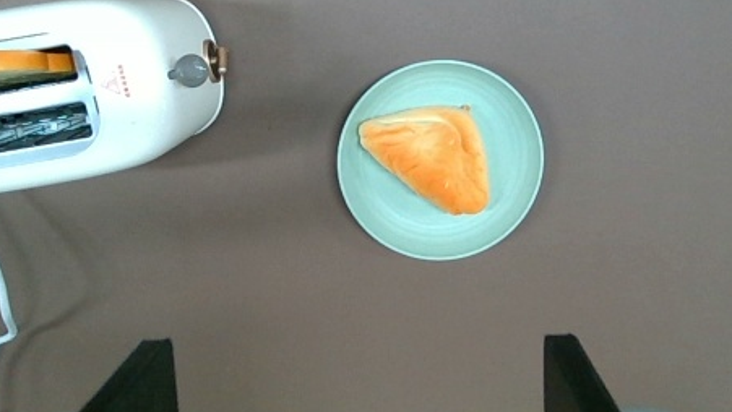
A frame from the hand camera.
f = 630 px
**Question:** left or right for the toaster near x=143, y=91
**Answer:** left

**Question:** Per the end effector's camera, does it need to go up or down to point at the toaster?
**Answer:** up

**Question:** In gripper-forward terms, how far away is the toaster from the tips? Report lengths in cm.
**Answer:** approximately 29.5 centimeters

